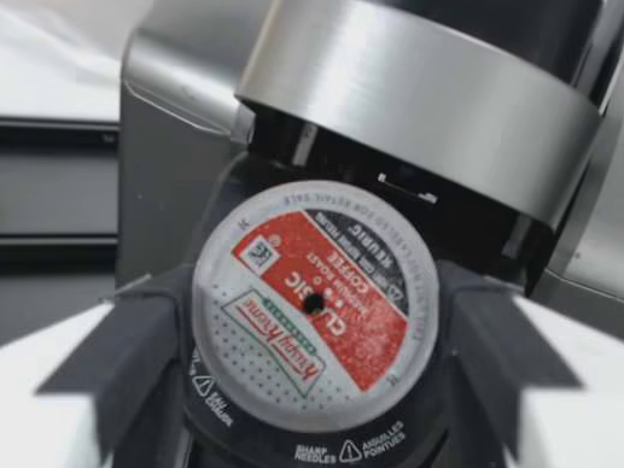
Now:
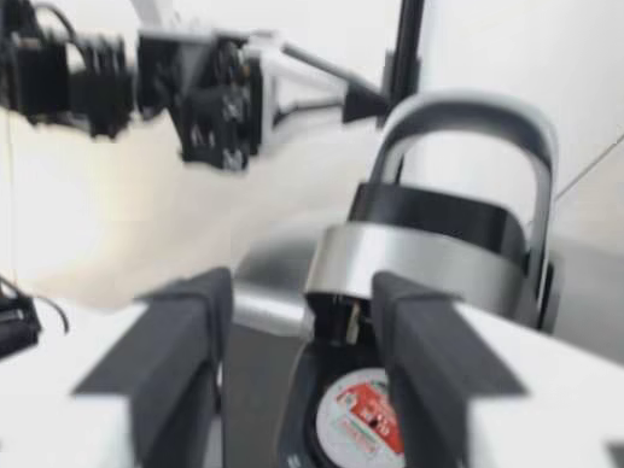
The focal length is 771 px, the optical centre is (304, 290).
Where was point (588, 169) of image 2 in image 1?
out of view
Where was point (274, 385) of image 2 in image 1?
[192, 194]
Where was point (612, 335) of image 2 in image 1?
out of view
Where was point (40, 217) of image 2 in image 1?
out of view
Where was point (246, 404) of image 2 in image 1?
[153, 211]
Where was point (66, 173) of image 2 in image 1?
out of view
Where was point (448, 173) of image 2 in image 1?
out of view
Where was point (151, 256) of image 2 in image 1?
out of view
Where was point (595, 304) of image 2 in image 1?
out of view
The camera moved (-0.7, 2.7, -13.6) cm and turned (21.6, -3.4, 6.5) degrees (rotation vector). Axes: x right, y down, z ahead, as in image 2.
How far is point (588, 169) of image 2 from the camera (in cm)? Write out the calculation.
In image 1: out of view, so can't triangulate
Depth by eye ≈ 62.8 cm
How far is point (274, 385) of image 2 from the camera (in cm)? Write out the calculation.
In image 1: (192, 194)
Lens distortion: small
Without the rotation = (192, 194) rotated by (-21.6, 3.4, -6.5) degrees = (243, 500)
Shift in y = 500 - 385 = 115 px
Pixels from centre = 500 - 290 = 210 px
Depth = (focal length × move down - pixels from centre × move ahead) / shift = (771 × 2.7 - 210 × (-13.6)) / 115 = (2081.7 - (-2856)) / 115 = 4937.7 / 115 = 42.9 cm
